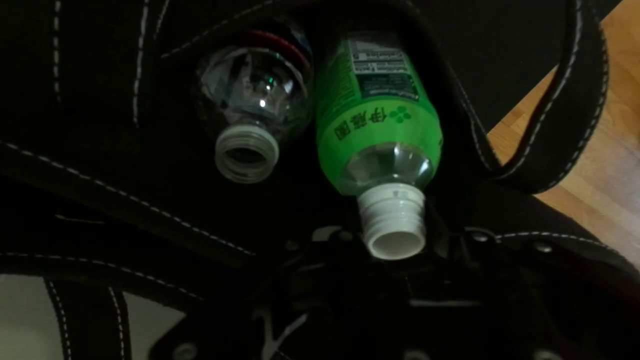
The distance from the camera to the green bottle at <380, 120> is 16.3 centimetres.
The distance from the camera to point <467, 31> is 39.8 centimetres.
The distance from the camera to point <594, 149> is 109.3 centimetres.
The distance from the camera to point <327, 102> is 18.1 centimetres.
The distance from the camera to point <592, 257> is 16.1 centimetres.
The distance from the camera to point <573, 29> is 16.7 centimetres.
